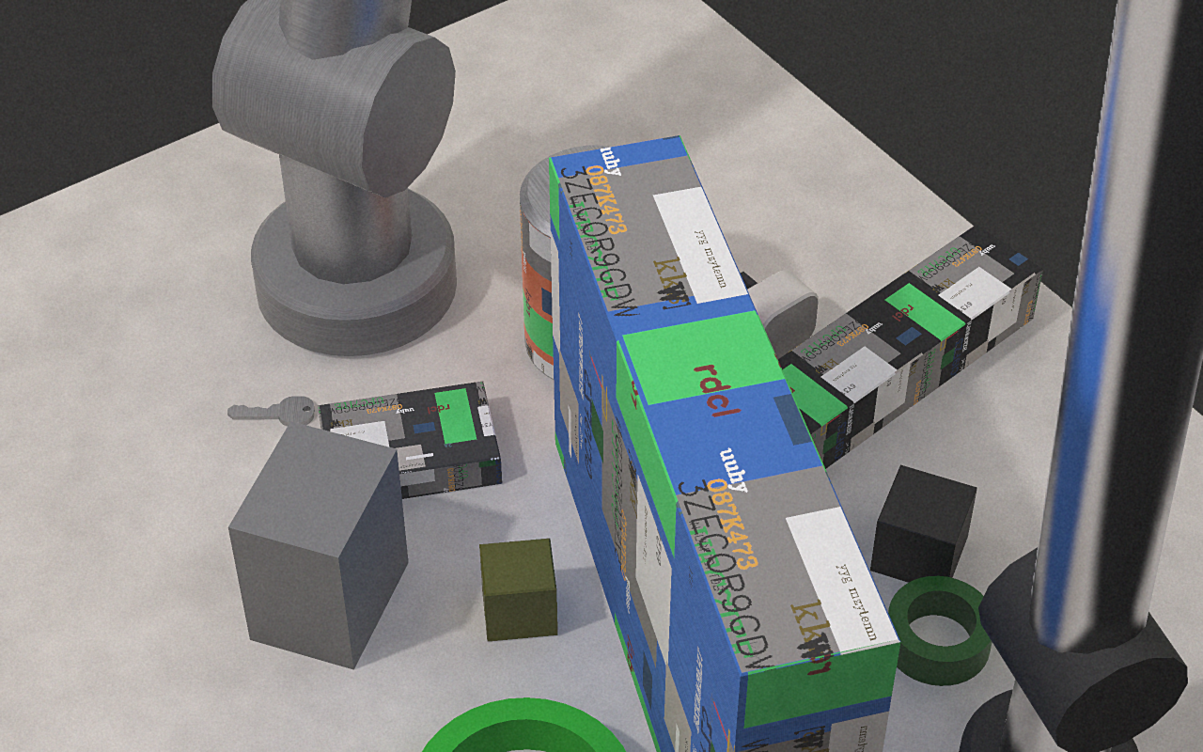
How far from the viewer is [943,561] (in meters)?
1.04

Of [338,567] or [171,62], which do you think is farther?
[171,62]

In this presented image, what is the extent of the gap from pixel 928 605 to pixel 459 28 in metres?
0.51

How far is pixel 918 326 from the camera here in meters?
1.13

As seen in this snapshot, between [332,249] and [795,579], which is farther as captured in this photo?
[332,249]

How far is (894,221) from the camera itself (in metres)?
1.24

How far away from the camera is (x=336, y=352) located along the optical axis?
1159 millimetres

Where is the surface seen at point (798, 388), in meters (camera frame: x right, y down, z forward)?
(0.098, 0.006, 1.097)

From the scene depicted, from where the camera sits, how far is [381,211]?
1127 mm

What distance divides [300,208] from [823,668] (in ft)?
1.46

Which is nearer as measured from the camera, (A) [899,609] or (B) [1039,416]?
(A) [899,609]

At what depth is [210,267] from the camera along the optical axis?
47.72 inches

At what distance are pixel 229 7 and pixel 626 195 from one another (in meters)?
1.94

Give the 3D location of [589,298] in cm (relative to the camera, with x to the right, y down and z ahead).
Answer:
(-0.5, -3.3, 94.8)

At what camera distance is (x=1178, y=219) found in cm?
68.7

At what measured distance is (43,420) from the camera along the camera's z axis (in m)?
1.14

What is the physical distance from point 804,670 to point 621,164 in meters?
0.28
